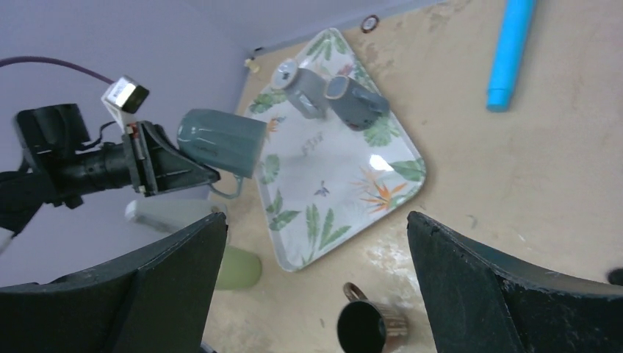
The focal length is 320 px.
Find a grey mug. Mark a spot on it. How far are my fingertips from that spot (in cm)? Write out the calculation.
Where the fingertips would meet: pixel (313, 237), depth ~ 14.8 cm
Grey mug: pixel (358, 104), depth ~ 50.1 cm
Ahead = object depth - fingertip depth = 50.1 - 14.8 = 35.3 cm
Right of the fingertips ~ 6.6 cm
Down from the fingertips ~ -14.5 cm
Total distance = sqrt(ahead**2 + right**2 + down**2) = sqrt(35.3**2 + 6.6**2 + (-14.5)**2) = 38.7 cm
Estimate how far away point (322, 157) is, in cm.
59.1
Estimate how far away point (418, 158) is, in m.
0.465
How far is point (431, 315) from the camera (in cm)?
11.8
